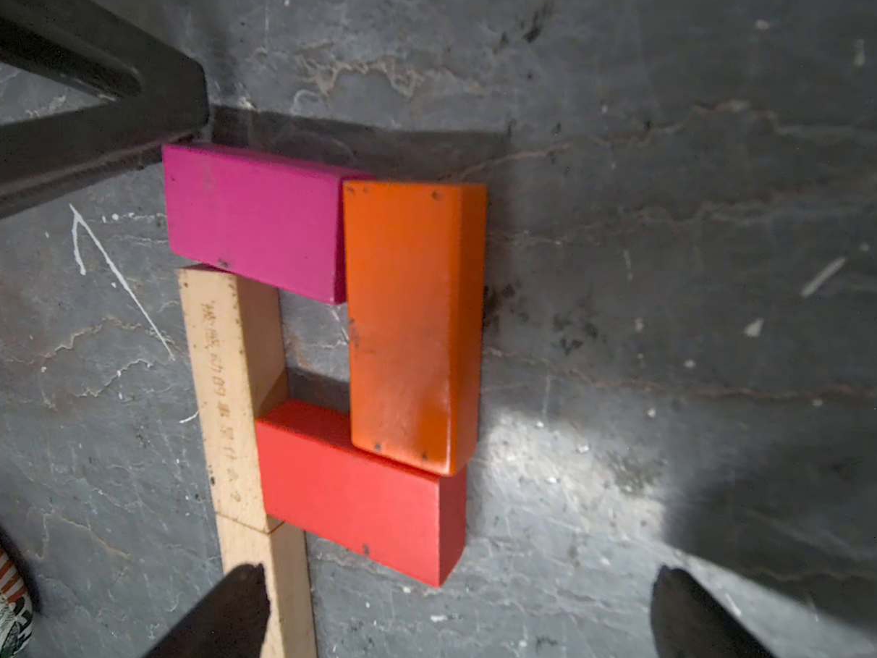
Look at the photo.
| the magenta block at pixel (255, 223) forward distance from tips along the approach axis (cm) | 5.2 |
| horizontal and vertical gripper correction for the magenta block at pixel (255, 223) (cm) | left: 5.2, then up: 5.3 |
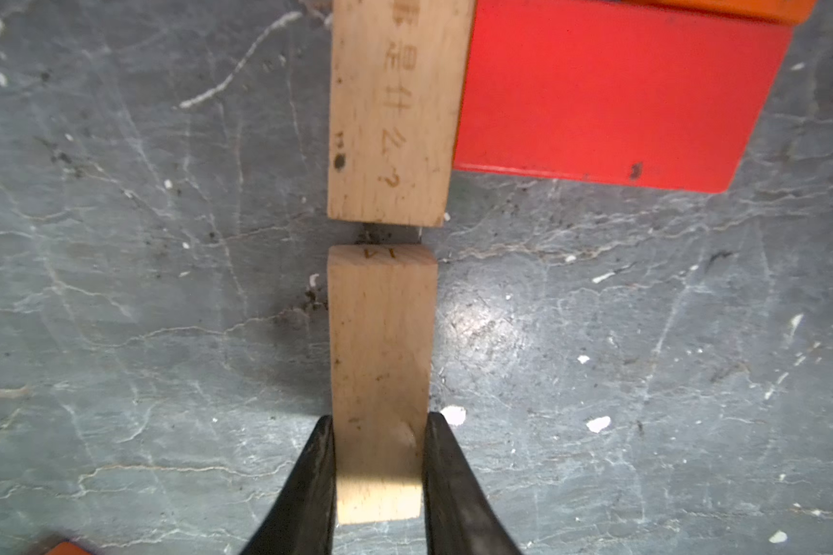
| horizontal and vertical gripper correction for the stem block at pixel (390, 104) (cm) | right: 0.2, then up: 8.4 |
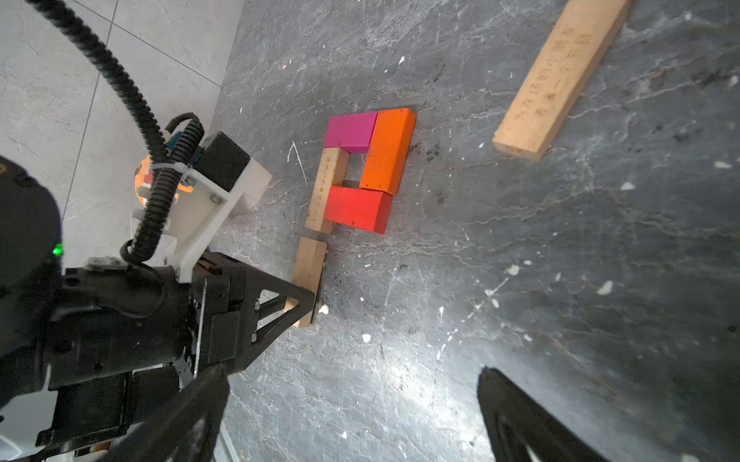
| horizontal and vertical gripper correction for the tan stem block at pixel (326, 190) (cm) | left: 3.0, then up: 1.1 |
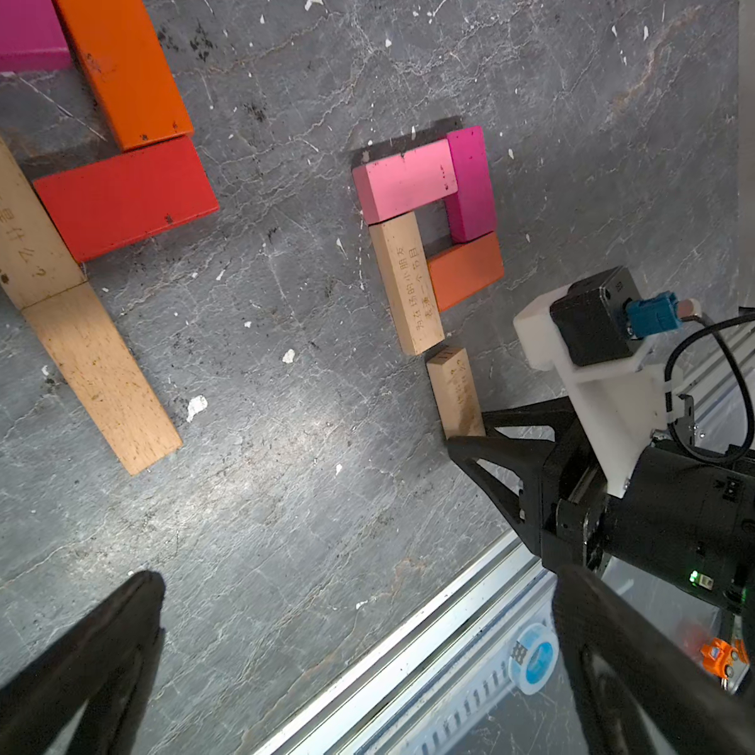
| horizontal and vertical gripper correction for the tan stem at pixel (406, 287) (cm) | right: 2.6, then up: 1.3 |
